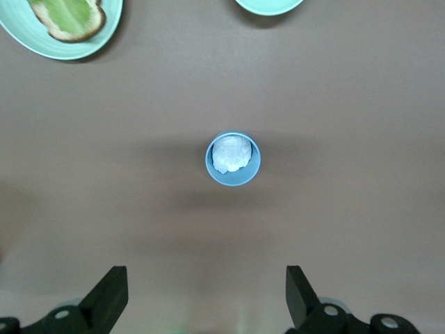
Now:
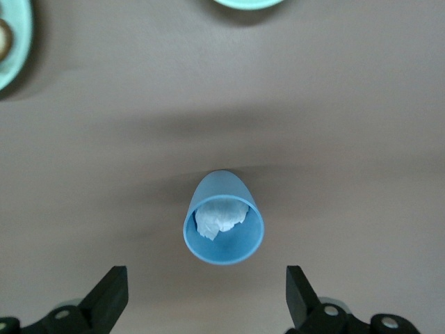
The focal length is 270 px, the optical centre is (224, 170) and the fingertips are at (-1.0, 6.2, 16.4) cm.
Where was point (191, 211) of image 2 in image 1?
[211, 145]
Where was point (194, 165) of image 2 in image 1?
[214, 125]
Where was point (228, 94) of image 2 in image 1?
[245, 75]
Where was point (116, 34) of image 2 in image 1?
[172, 24]
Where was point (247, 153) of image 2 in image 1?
[255, 120]
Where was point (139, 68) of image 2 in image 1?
[185, 49]
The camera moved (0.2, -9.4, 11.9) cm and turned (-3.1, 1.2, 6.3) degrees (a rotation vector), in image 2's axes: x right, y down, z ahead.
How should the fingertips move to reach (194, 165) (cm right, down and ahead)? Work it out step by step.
In image 1: (214, 125)
Lens distortion: small
With the camera's turn undone = (214, 125) rotated by (3.1, -1.2, -6.3) degrees = (202, 112)
Parallax in y = 112 − 165 = -53 px
Pixels from centre = 112 − 170 = -58 px
Depth = (focal length × move down − pixels from centre × move ahead) ÷ parallax = (270 × (-9.4) − (-58) × 11.9) ÷ (-53) = (-2538 − (-690.2)) ÷ (-53) = -1847.8 ÷ (-53) = 34.9 cm
Right of the camera = (x − centre x) × depth ÷ focal length = (194 − 224) × 34.9 ÷ 270 = -3.9 cm
Down from the camera = (y − centre y) × depth ÷ focal length = (165 − 170) × 34.9 ÷ 270 = -0.6 cm
Offset = (right, down, depth) − fingertips = (-3.9, -0.6, 34.9) − (-1.0, 6.2, 16.4) = (-2.9, -6.8, 18.5) cm
If I closed now, would that point be between the fingertips? no
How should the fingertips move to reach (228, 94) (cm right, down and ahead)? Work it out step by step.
In image 1: (245, 75)
Lens distortion: small
With the camera's turn undone = (245, 75) rotated by (3.1, -1.2, -6.3) degrees = (228, 57)
Parallax in y = 57 − 94 = -37 px
Pixels from centre = 57 − 170 = -113 px
Depth = (focal length × move down − pixels from centre × move ahead) ÷ parallax = (270 × (-9.4) − (-113) × 11.9) ÷ (-37) = (-2538 − (-1344.7)) ÷ (-37) = -1193.3 ÷ (-37) = 32.3 cm
Right of the camera = (x − centre x) × depth ÷ focal length = (228 − 224) × 32.3 ÷ 270 = 0.5 cm
Down from the camera = (y − centre y) × depth ÷ focal length = (94 − 170) × 32.3 ÷ 270 = -9.1 cm
Offset = (right, down, depth) − fingertips = (0.5, -9.1, 32.3) − (-1.0, 6.2, 16.4) = (1.5, -15.3, 15.9) cm
If I closed now, would that point be between the fingertips? no
